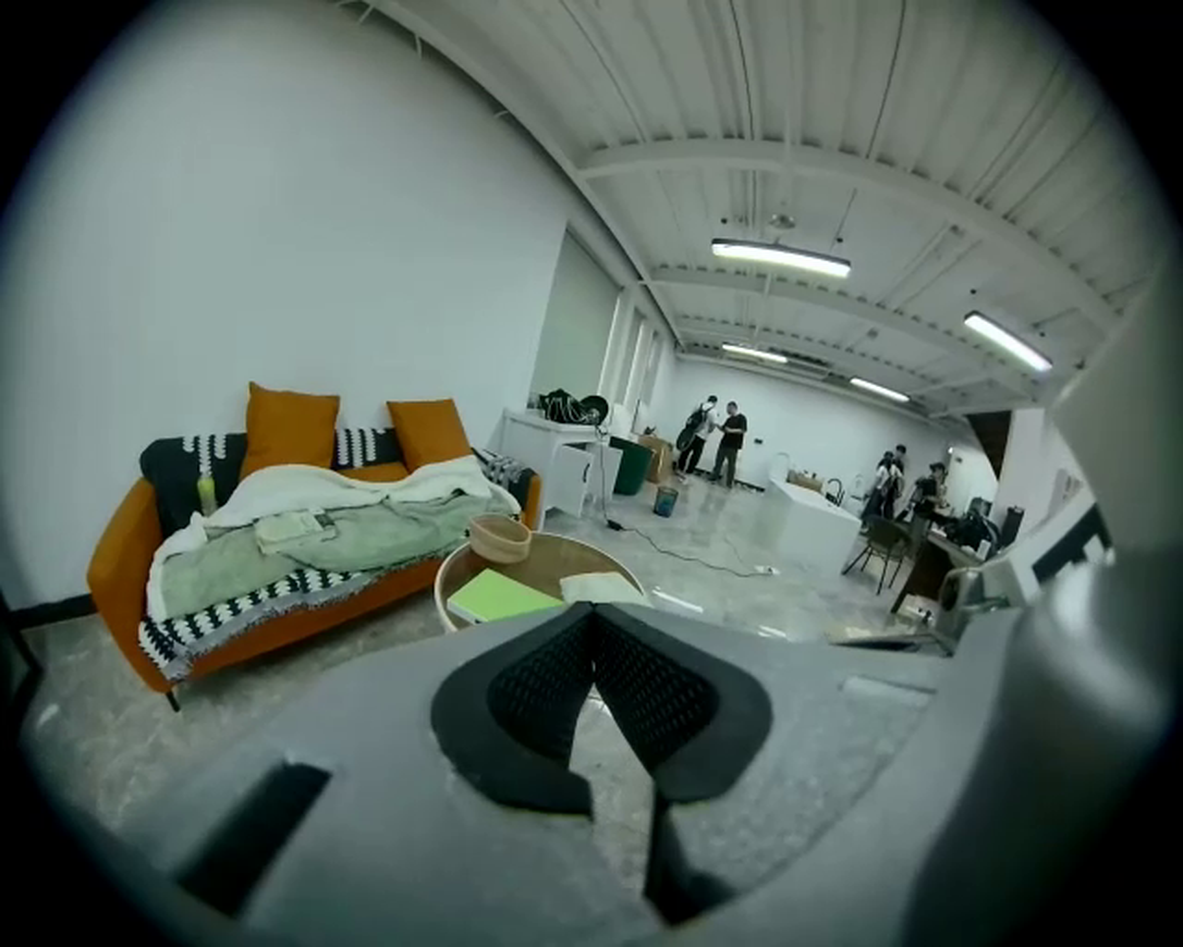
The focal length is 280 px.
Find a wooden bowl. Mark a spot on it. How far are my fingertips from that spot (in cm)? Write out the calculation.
Where the fingertips would meet: pixel (610, 596), depth ≈ 11.0 cm
Wooden bowl: pixel (500, 544), depth ≈ 77.9 cm
Ahead = object depth − fingertip depth = 77.9 − 11.0 = 66.9 cm
Right of the fingertips ≈ -27.6 cm
Down from the fingertips ≈ 17.0 cm
Distance = √(ahead² + right² + down²) = √(66.9² + (-27.6)² + 17.0²) = 74.3 cm
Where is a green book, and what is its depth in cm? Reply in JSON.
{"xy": [490, 596], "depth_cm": 61.7}
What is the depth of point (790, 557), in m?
2.43
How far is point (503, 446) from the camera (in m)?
2.03
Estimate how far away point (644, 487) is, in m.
3.87
